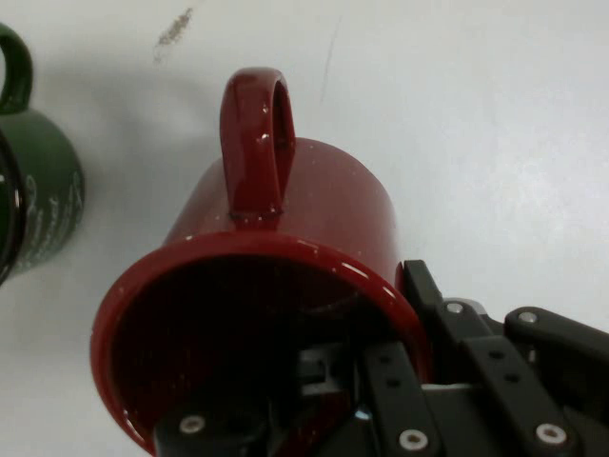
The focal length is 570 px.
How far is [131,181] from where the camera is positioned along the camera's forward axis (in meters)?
0.269

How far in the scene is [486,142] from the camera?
0.902ft

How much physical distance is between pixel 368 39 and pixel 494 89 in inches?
2.50

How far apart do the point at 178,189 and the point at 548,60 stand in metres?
0.183

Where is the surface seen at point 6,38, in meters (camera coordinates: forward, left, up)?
(0.225, 0.116, 0.073)

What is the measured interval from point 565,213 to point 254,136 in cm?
20.2

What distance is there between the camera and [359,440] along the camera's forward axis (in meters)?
0.104

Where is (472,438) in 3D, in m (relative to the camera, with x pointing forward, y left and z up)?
(0.101, -0.029, -0.037)

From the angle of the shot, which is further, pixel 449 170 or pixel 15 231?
pixel 449 170

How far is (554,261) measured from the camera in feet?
0.930

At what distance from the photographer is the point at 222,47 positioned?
0.263 metres

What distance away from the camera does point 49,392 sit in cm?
28.2

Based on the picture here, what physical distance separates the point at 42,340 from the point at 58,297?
2.3 cm

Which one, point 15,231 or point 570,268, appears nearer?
point 15,231

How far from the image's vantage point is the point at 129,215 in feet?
0.889

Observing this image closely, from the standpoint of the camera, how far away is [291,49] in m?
0.265

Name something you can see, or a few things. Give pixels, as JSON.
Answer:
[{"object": "red mug", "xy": [286, 277]}]

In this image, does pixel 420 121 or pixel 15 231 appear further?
pixel 420 121
